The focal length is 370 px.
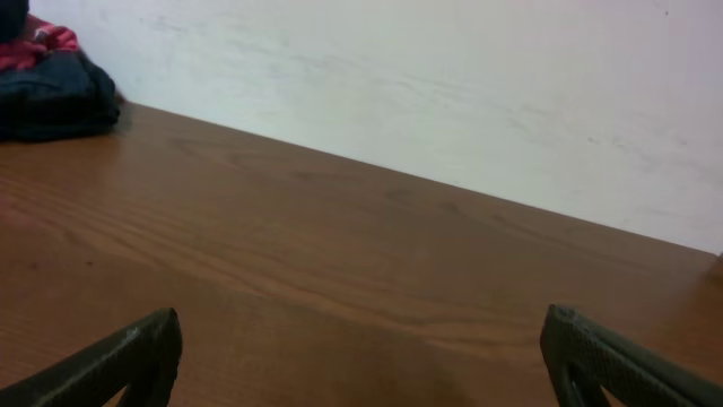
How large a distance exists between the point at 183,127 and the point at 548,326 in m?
0.636

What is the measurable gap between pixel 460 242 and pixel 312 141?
0.302m

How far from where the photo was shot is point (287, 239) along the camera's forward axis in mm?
407

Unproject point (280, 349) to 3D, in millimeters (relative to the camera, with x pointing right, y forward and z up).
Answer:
(-60, 285, -116)

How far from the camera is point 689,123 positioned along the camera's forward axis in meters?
0.517

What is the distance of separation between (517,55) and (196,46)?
0.491 meters

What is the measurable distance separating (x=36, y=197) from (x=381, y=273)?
37.1 centimetres

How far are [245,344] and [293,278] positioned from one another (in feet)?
0.278

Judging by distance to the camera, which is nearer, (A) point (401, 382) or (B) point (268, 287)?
(A) point (401, 382)

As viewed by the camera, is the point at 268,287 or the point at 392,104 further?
the point at 392,104

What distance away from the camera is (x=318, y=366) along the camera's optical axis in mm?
279

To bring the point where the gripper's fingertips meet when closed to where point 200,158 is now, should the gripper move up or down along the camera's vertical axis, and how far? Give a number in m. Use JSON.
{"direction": "up", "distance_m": 0.096}

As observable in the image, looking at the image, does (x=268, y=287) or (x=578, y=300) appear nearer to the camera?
(x=268, y=287)

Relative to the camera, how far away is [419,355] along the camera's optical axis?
30.8 centimetres

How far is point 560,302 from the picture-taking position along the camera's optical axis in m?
0.407

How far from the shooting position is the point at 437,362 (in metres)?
0.305

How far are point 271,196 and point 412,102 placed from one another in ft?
0.855

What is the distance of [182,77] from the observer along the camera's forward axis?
0.610 metres

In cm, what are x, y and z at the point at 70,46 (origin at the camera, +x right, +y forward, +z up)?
(-42.0, 53.0, 22.6)

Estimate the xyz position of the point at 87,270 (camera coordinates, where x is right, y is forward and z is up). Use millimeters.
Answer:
(-233, 312, -59)

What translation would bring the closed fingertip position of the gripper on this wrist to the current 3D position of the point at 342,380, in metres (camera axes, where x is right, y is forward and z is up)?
(-0.011, 0.179, -0.099)

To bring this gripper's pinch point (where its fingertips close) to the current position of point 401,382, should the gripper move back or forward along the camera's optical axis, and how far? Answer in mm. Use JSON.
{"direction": "forward", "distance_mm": 187}

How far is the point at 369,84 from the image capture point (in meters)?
0.564

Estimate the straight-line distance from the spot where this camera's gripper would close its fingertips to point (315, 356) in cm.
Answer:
21.3

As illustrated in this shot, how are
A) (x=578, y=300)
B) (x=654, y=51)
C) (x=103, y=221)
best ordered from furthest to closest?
(x=654, y=51) > (x=578, y=300) > (x=103, y=221)

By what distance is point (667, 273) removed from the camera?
0.516m

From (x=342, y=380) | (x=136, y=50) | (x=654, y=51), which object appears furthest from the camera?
(x=136, y=50)
